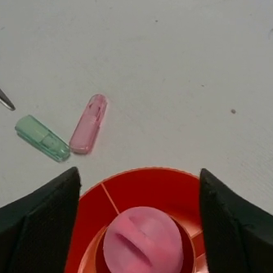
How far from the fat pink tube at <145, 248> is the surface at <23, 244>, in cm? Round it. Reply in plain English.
Measured in 3D, the distance from the surface at <23, 244> to the fat pink tube at <145, 248> is 8 cm.

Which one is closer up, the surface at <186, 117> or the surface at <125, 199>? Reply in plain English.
Comparing how far the surface at <186, 117> and the surface at <125, 199> are from the camera, the nearer is the surface at <125, 199>.

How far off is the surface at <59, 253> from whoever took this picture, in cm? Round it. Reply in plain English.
The surface at <59, 253> sits 12 cm from the camera.

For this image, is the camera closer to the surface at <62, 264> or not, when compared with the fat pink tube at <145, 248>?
yep

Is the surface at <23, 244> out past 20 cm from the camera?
nope

